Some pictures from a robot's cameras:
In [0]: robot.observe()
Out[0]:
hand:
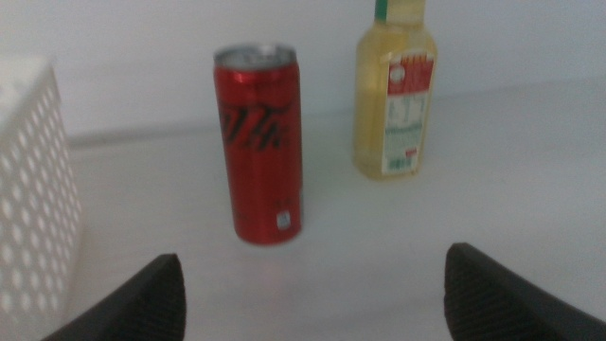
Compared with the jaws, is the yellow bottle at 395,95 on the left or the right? right
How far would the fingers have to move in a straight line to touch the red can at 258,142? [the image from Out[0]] 17.5 cm
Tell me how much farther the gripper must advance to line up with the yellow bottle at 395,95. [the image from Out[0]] 27.2 cm
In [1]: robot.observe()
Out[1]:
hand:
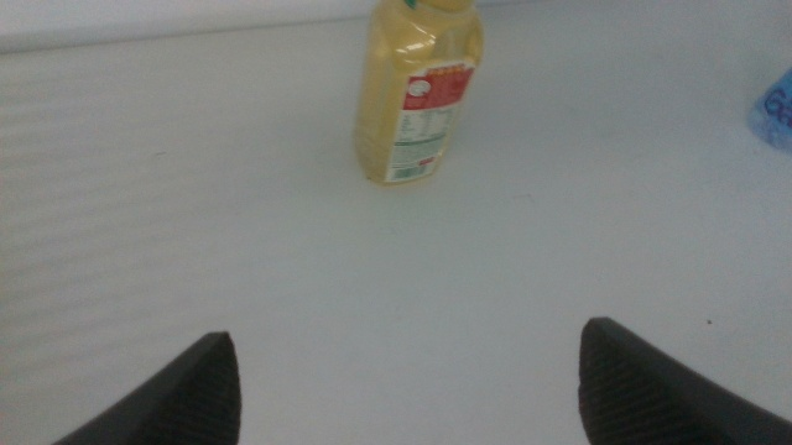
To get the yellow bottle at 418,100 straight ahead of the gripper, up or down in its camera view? up
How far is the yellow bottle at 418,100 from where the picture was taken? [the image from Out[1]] 33.3 cm
